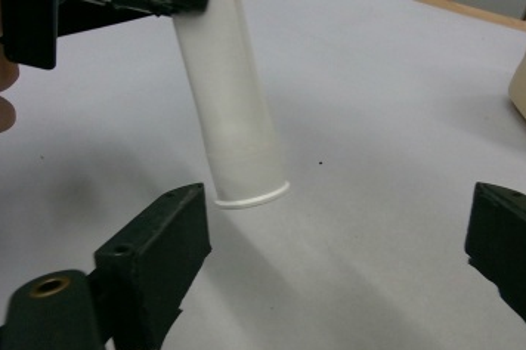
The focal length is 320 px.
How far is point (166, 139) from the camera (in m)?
0.222
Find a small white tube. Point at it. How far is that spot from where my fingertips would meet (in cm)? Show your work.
Where the fingertips would meet: at (334, 201), depth ≈ 11.2 cm
Small white tube: at (213, 36), depth ≈ 9.2 cm
Forward = object depth − fingertip depth = 9.2 − 11.2 = -2.0 cm
Right of the fingertips ≈ -3.6 cm
Down from the fingertips ≈ -4.9 cm
Total distance = √(forward² + right² + down²) = √((-2.0)² + (-3.6)² + (-4.9)²) = 6.4 cm
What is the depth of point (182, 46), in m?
0.095
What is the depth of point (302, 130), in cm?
22.6
